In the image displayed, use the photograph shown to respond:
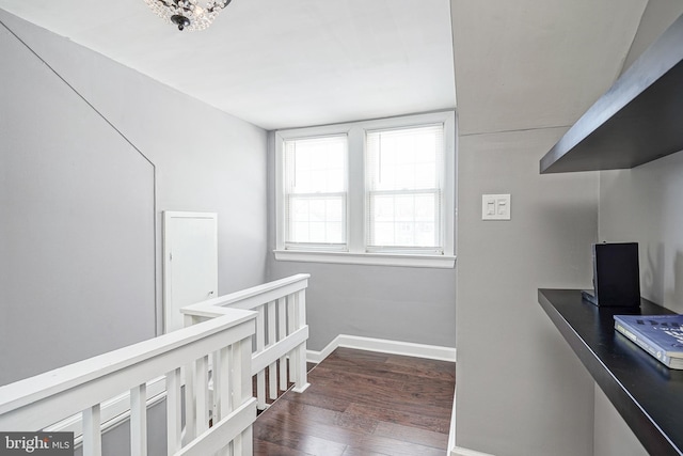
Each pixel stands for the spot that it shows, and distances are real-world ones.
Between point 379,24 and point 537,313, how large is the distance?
173cm

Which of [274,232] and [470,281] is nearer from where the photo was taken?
[470,281]

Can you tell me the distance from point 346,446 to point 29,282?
2018mm

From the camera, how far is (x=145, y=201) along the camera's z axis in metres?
2.52

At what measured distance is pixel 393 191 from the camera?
352cm

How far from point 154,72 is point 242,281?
214 centimetres

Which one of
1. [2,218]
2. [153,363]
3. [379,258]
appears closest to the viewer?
[153,363]

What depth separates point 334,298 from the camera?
12.1 ft

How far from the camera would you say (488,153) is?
155 centimetres

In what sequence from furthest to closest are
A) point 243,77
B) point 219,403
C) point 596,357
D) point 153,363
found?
point 243,77 → point 219,403 → point 153,363 → point 596,357

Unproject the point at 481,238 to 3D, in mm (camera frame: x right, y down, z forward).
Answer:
(670, 51, 1569)

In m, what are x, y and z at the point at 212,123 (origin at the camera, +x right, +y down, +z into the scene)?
(-1.25, -1.01, 3.18)

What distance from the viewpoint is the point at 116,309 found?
2.30m

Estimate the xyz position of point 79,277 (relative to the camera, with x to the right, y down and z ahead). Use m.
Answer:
(-1.66, 0.31, 2.09)

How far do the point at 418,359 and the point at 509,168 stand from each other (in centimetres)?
230

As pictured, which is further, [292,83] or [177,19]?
[292,83]

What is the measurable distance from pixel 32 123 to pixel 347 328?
304 cm

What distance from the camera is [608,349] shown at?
24.9 inches

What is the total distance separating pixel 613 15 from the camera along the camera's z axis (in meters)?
1.13

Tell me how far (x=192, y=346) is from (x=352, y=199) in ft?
8.73

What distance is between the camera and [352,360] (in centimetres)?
316

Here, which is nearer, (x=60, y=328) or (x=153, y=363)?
(x=153, y=363)

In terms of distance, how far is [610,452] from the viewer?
1191 mm
